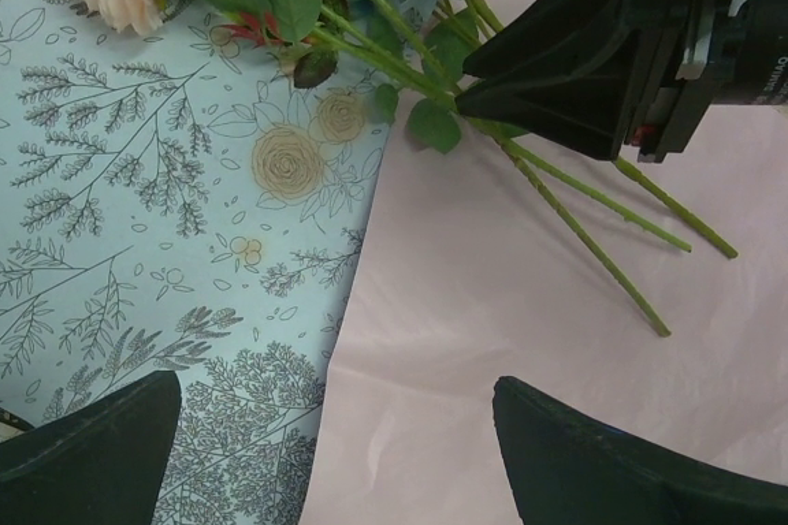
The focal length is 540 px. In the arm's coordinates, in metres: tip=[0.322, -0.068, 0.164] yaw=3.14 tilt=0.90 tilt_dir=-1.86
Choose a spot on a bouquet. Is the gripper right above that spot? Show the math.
Bouquet: at (415, 34)
Where the gripper would land: (245, 347)
Error right in the picture ≈ 0.086 m
Error up in the picture ≈ 0.168 m
Picture right, in the arm's axes = (cos(yaw), sin(yaw)) = (cos(3.14), sin(3.14)) = (-1.000, 0.002)
Picture up, in the arm's axes = (-sin(yaw), cos(yaw)) = (-0.002, -1.000)
Move = error right × picture right + error up × picture up = 0.086 × (-1.000, 0.002) + 0.168 × (-0.002, -1.000) = (-0.086, -0.168) m
Goal = tip + move = (0.322, -0.068) + (-0.086, -0.168) = (0.236, -0.236) m
Distance to move = √((-0.086)² + (-0.168)²) = 0.189 m
Lined up (within 0.02 m)? 0.189 ≥ 0.02, so no
